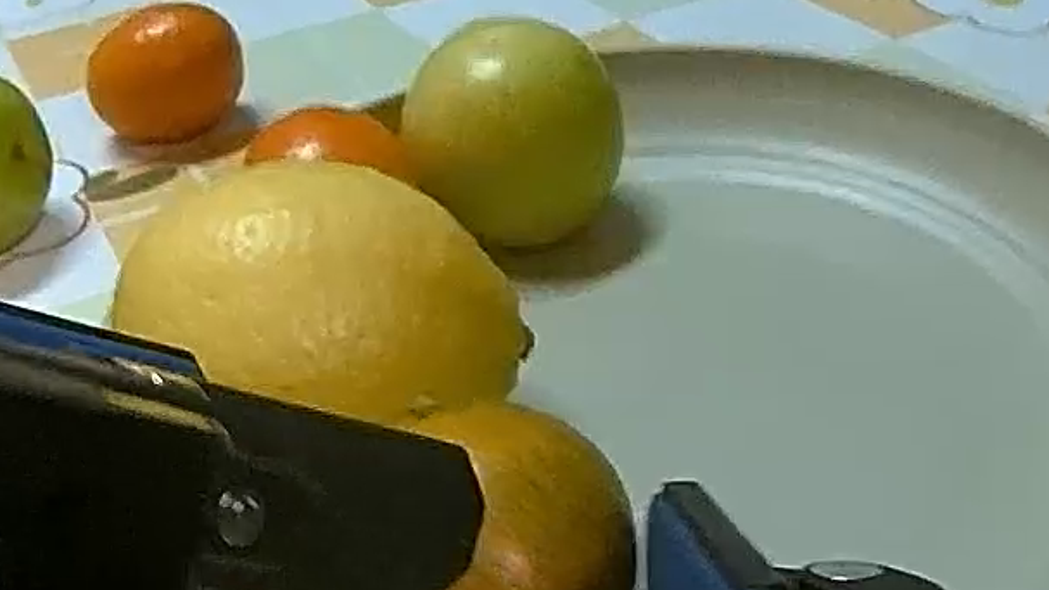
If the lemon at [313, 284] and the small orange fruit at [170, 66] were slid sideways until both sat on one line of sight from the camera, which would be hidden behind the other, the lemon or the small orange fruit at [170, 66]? the small orange fruit
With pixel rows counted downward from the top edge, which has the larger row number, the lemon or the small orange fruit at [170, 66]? the lemon
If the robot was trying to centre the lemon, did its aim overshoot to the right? yes
